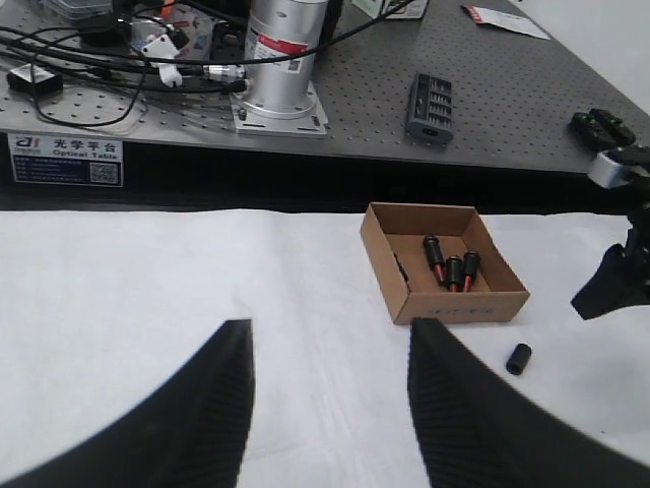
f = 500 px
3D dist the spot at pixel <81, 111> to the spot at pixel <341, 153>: 32 centimetres
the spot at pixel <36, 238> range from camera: 52 centimetres
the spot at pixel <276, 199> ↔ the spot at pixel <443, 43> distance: 61 centimetres
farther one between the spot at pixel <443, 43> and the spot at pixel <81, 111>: the spot at pixel <443, 43>
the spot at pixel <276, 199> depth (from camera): 69 centimetres
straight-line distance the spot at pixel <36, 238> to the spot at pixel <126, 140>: 15 centimetres
